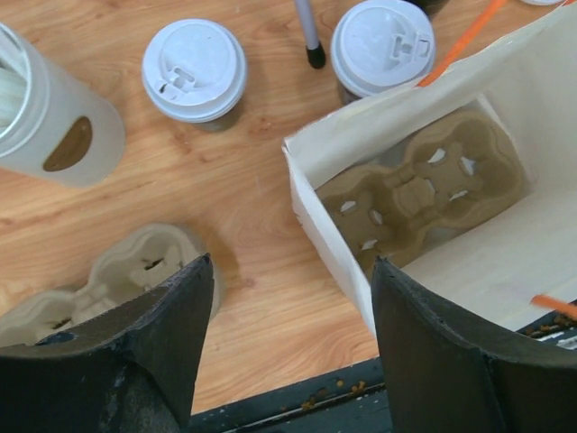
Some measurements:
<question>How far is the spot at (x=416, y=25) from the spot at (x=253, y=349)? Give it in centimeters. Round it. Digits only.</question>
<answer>35</answer>
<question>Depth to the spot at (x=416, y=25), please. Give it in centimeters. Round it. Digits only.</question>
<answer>33</answer>
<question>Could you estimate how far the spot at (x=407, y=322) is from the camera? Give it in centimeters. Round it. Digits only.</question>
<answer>10</answer>
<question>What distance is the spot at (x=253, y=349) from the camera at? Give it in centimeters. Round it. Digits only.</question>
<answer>41</answer>
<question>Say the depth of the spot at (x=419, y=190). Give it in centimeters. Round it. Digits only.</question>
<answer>38</answer>
